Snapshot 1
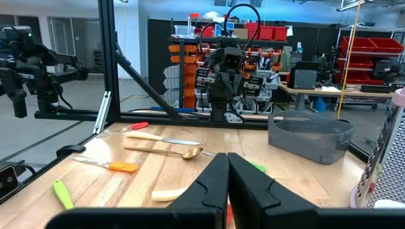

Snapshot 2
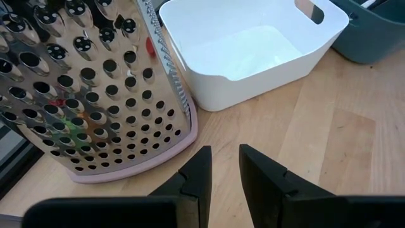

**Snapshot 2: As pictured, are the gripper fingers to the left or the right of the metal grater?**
Right.

